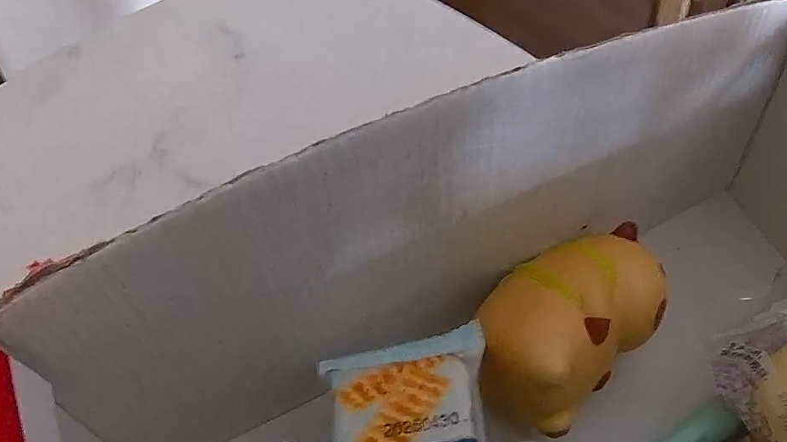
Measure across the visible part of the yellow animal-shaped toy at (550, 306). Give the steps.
Physical size: about 4.6 cm
Edges: (510, 271), (616, 364)
Size in pixels = sqrt((616 - 510)^2 + (364 - 271)^2) = 141 px
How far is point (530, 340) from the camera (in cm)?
18.3
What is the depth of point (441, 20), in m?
0.345
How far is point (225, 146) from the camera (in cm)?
29.9
